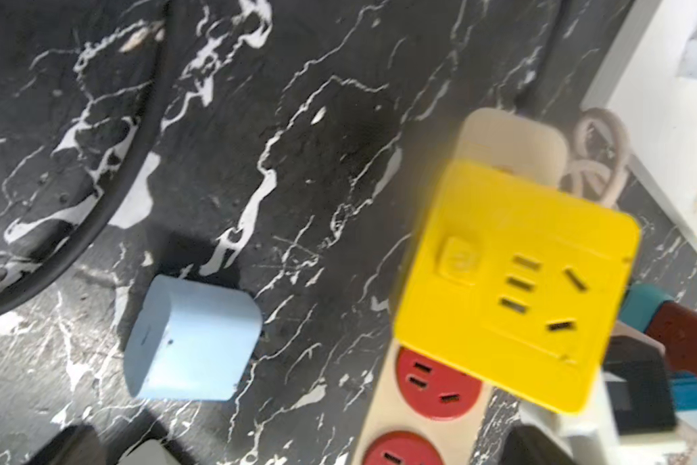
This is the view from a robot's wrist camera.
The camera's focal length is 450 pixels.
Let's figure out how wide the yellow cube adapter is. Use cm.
5.8 centimeters

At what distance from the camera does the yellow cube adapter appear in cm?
13.4 centimeters

